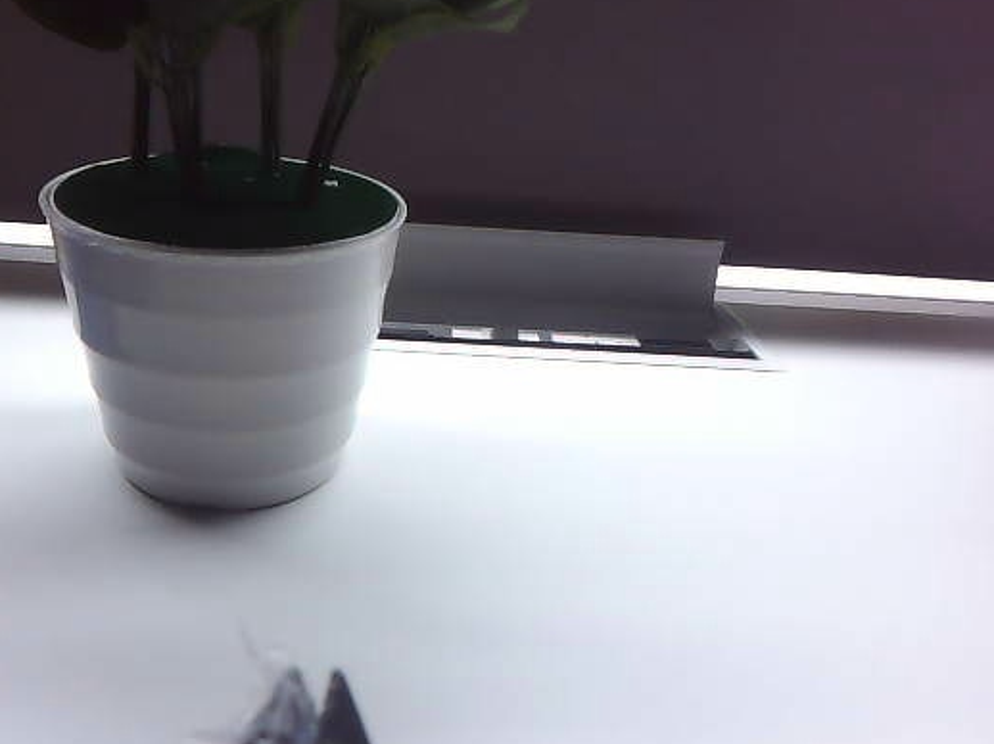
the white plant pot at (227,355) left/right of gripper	left
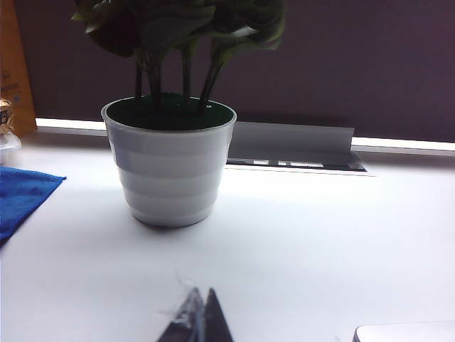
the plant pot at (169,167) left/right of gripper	left
